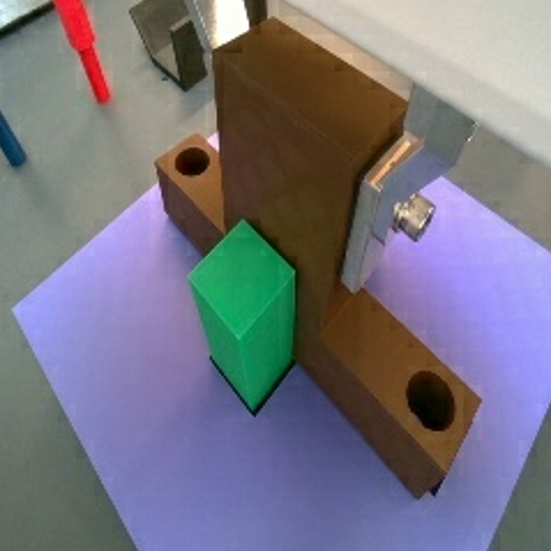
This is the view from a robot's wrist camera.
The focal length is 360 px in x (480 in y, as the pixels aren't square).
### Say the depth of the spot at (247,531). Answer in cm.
Depth: 14.9cm.

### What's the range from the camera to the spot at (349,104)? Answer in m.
About 0.115m from the camera.

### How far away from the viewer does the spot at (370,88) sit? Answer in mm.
It's 120mm away.

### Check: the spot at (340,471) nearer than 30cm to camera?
Yes

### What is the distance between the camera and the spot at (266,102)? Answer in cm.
Estimated at 11.9cm.

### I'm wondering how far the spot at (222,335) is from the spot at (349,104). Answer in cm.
Around 7.9cm.

